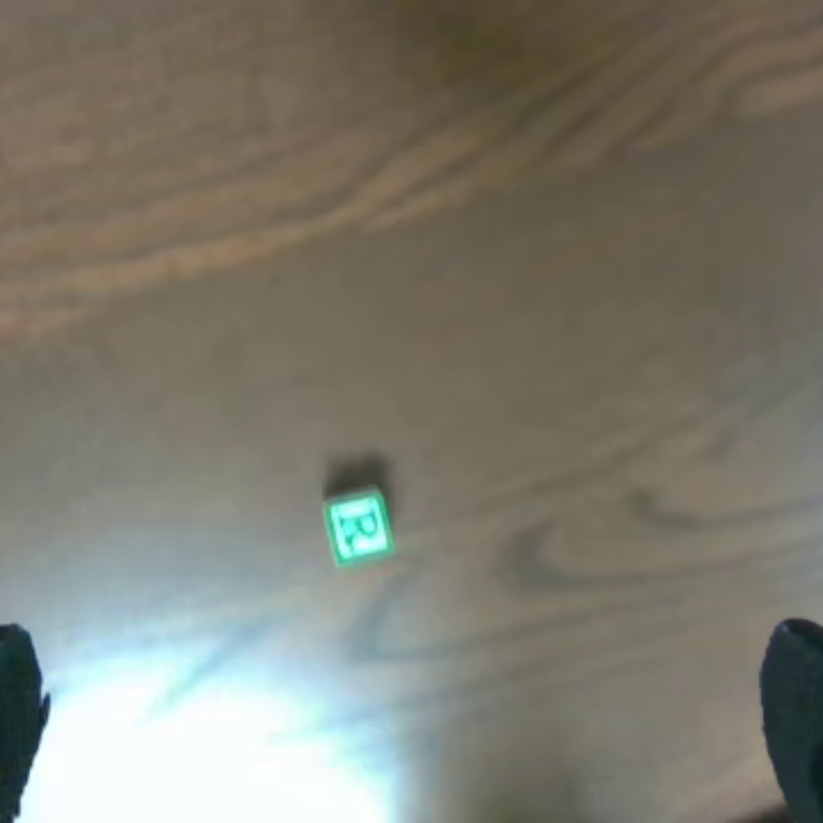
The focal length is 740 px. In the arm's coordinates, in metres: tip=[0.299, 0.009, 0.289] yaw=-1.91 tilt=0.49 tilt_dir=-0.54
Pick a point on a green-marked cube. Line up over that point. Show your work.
Green-marked cube: pixel (357, 517)
Where the gripper would land: (335, 505)
Offset right in the image ≈ 0.011 m
Offset up in the image ≈ -0.005 m
Image right, in the arm's axes = (cos(yaw), sin(yaw)) = (cos(-1.91), sin(-1.91)) = (-0.333, -0.943)
Image up, in the arm's axes = (-sin(yaw), cos(yaw)) = (0.943, -0.333)
Move = offset right * image right + offset up * image up = 0.011 * (-0.333, -0.943) + (-0.005) * (0.943, -0.333) = (-0.008, -0.009) m
New position = tip + move = (0.299, 0.009) + (-0.008, -0.009) = (0.291, 0.000) m
Distance to move = sqrt((-0.008)^2 + (-0.009)^2) = 0.012 m
Lined up before moving (within 0.02 m)? 0.012 < 0.02, so yes
